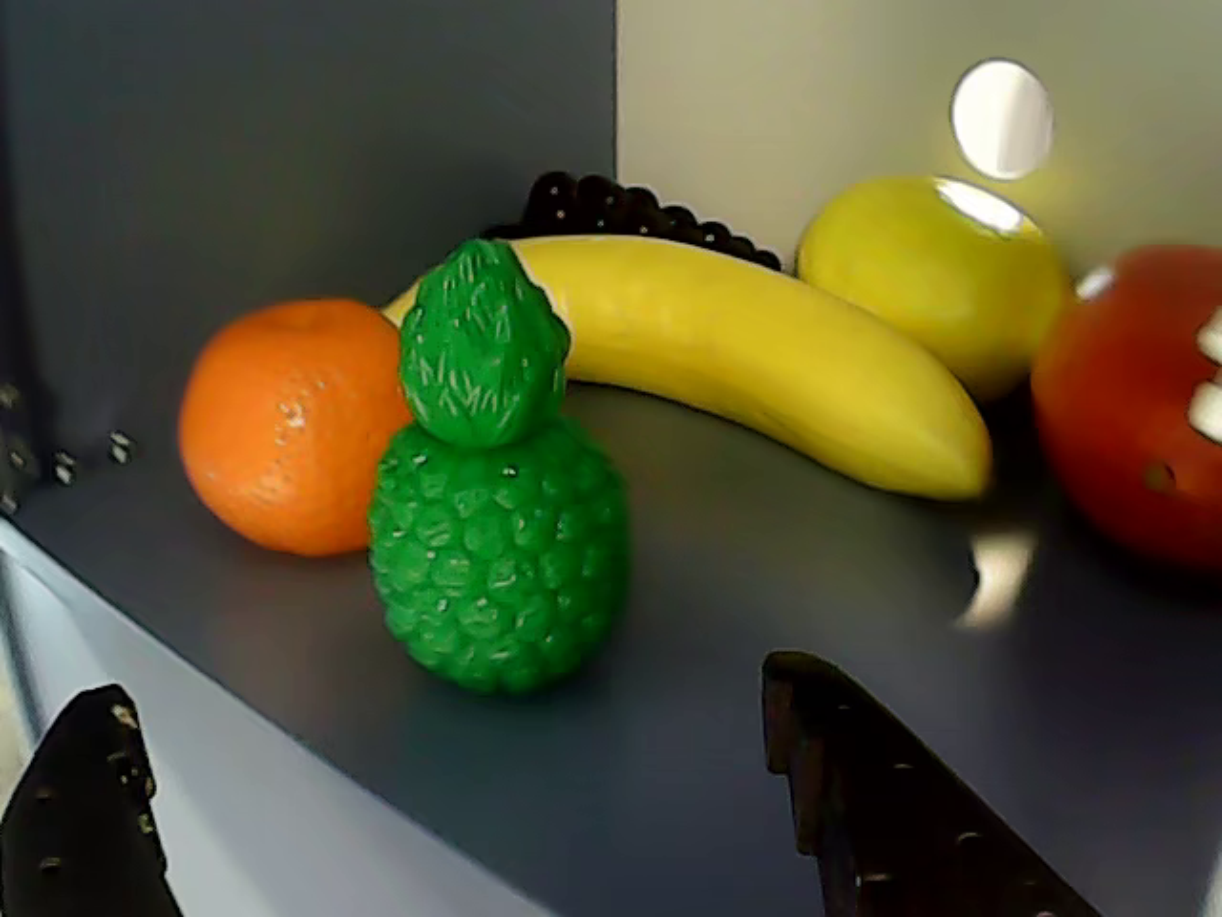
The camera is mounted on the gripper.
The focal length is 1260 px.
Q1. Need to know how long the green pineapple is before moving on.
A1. roughly 6.6 cm

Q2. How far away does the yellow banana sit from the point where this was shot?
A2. roughly 28.0 cm

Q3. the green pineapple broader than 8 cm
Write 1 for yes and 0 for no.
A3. 0

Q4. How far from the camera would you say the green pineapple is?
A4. roughly 17.5 cm

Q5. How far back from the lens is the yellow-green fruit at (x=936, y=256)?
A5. roughly 29.2 cm

